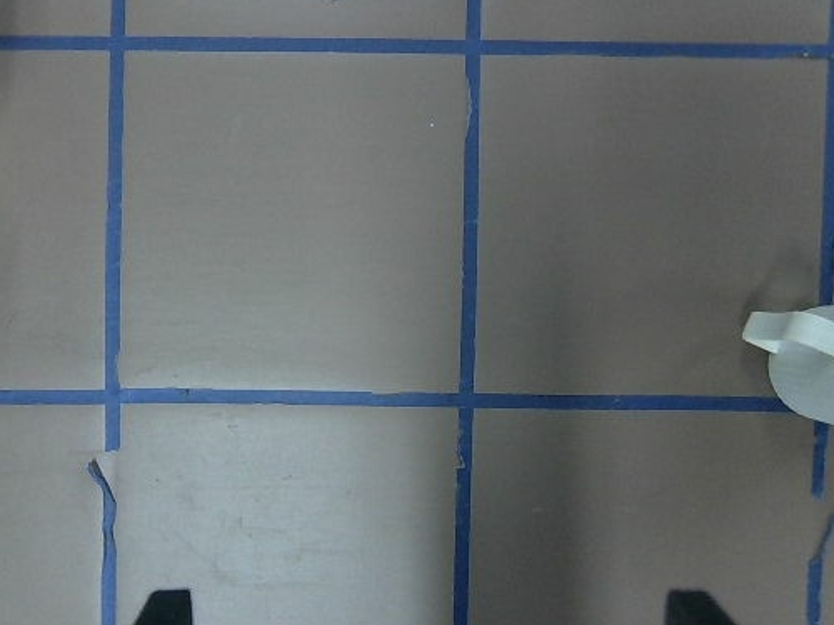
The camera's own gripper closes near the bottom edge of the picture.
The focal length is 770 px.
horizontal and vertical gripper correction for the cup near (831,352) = 9.8 in right / 0.6 in up
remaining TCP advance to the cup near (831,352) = 11.0 in
